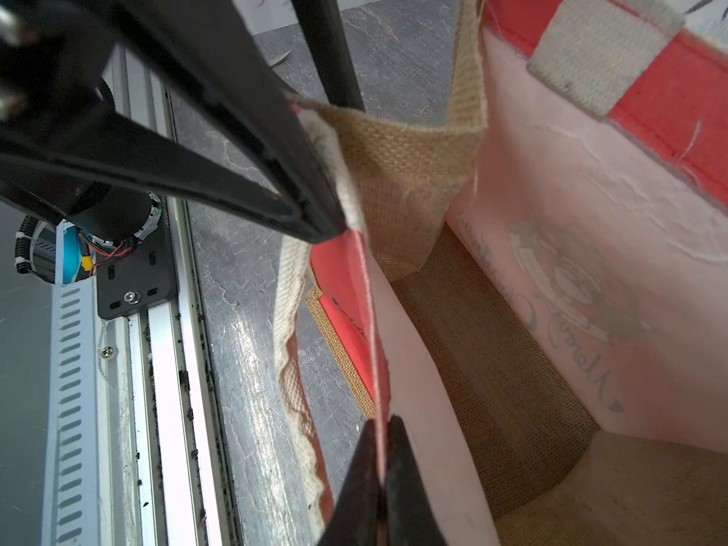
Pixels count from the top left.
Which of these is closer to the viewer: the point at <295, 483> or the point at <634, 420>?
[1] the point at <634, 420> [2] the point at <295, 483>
[1]

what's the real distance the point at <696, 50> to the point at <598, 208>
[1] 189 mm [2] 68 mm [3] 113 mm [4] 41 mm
[2]

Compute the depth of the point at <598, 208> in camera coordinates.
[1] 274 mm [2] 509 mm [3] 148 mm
[3]

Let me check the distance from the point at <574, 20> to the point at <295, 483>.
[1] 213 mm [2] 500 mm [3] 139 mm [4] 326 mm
[4]

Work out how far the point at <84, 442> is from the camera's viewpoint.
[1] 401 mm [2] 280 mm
[2]

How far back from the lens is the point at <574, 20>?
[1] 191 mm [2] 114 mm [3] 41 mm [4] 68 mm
[2]

